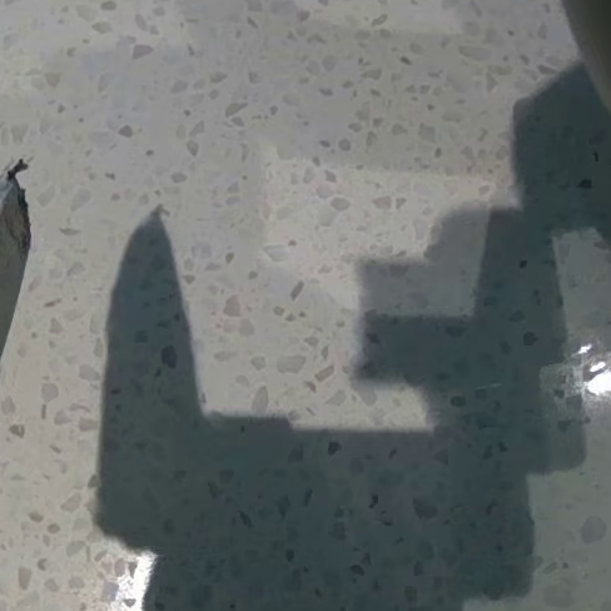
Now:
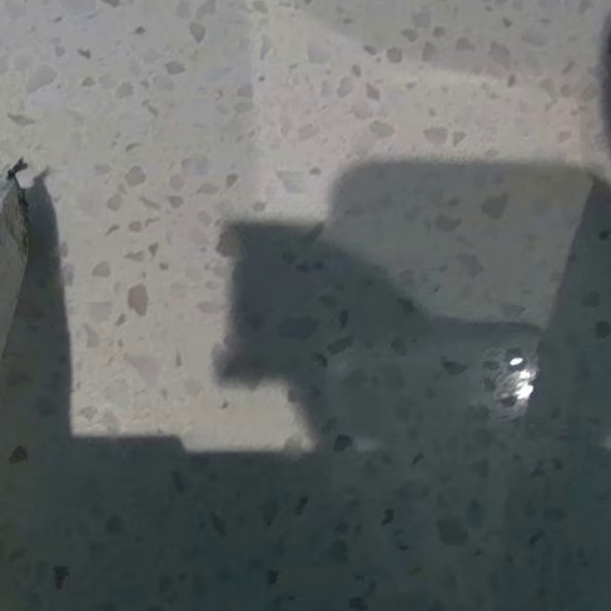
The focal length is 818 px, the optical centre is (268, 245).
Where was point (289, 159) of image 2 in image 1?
[272, 236]
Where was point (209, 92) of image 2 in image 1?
[206, 192]
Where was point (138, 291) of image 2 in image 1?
[169, 350]
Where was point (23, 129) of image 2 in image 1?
[71, 238]
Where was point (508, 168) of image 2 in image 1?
[442, 221]
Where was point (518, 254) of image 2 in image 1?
[456, 287]
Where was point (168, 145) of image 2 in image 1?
[179, 237]
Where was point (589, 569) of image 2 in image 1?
[535, 526]
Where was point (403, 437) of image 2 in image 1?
[380, 439]
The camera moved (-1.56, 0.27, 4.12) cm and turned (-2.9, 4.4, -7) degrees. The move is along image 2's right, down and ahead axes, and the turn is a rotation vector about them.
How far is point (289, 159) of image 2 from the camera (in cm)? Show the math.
Same point in image 1: (272, 236)
Lens distortion: small
Without the rotation = (272, 236) rotated by (2.9, -4.4, 7) degrees = (213, 191)
Shift in x = 213 - 289 = -76 px
Pixels from centre = 213 - 268 = -55 px
Depth = (focal length × move right - pixels from centre × move ahead) / shift = (818 × (-1.56) - (-55) × 4.12) / (-76) = (-1276.08 - (-226.6)) / (-76) = -1049.48 / (-76) = 13.8 cm
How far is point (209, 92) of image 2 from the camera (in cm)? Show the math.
Same point in image 1: (206, 192)
Lens distortion: small
Without the rotation = (206, 192) rotated by (2.9, -4.4, 7) degrees = (152, 139)
Shift in x = 152 - 209 = -57 px
Pixels from centre = 152 - 268 = -116 px
Depth = (focal length × move right - pixels from centre × move ahead) / shift = (818 × (-1.56) - (-116) × 4.12) / (-57) = (-1276.08 - (-477.92)) / (-57) = -798.16 / (-57) = 14.0 cm
